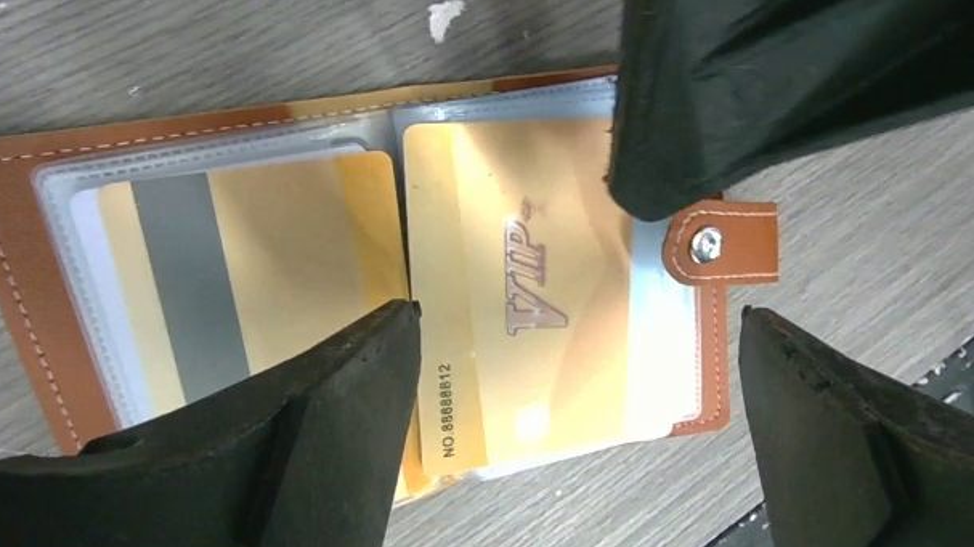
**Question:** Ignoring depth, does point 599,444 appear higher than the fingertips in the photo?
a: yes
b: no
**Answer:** b

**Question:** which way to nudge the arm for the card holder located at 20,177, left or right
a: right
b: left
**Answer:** b

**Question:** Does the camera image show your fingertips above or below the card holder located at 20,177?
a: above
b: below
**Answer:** b

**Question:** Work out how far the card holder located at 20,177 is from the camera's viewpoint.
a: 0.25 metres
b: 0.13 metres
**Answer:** b

